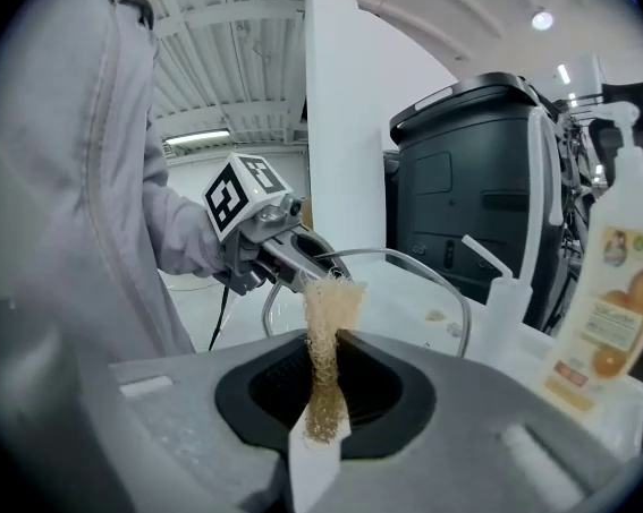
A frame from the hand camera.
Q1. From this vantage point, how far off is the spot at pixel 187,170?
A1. 298.4 centimetres

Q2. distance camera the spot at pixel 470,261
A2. 37.8 centimetres

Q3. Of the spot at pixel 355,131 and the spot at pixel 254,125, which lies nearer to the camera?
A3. the spot at pixel 355,131

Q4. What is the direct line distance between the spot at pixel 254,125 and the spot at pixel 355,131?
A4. 310.1 centimetres

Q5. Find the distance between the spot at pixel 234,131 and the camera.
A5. 255.7 centimetres

